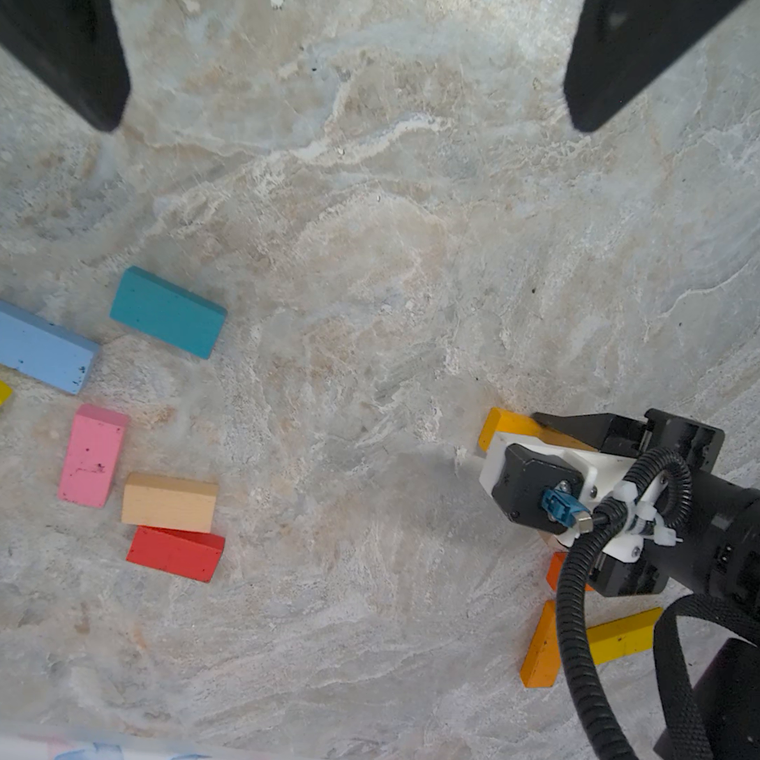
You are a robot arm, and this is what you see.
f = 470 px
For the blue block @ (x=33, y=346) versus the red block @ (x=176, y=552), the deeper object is the red block.
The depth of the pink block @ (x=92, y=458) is 30.1 cm.
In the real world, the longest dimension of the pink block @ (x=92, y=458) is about 6.5 cm.
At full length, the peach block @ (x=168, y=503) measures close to 6.1 cm.
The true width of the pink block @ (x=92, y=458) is 3.1 cm.
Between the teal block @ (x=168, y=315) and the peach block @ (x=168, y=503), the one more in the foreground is the teal block.
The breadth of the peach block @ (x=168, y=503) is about 3.3 cm.
